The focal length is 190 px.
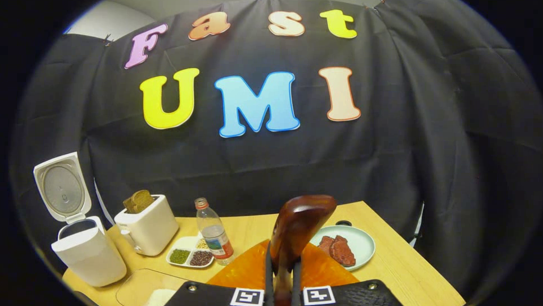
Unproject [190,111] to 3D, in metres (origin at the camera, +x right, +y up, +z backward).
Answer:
(-0.375, 0.218, -0.758)

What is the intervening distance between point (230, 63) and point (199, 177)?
62.9 centimetres

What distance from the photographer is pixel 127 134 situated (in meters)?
0.73

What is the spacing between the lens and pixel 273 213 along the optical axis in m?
0.81

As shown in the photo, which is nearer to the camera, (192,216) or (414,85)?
(414,85)

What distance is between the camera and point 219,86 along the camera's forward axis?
75.1cm

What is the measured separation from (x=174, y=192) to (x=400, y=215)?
114.4 centimetres

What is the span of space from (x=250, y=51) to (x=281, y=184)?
726 millimetres

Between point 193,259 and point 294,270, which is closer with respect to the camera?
point 294,270

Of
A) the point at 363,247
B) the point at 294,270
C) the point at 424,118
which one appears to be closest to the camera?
the point at 294,270

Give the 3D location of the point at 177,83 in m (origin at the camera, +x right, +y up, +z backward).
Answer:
(-0.460, 0.388, -0.734)

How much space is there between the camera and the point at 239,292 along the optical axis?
5.8 centimetres

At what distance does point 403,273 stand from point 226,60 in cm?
109.2

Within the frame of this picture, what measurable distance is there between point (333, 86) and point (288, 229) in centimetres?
81.6

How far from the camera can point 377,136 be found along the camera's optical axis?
747 mm

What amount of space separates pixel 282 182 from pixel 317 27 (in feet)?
3.05

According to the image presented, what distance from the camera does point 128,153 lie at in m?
0.76

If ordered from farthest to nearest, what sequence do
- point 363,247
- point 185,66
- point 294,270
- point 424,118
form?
1. point 185,66
2. point 424,118
3. point 363,247
4. point 294,270

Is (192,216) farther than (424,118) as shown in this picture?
Yes

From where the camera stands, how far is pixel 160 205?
51.5cm

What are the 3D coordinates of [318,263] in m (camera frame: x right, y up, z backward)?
(0.029, -0.078, -0.090)

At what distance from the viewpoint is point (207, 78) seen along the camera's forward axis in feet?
2.44

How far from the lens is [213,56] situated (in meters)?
0.73
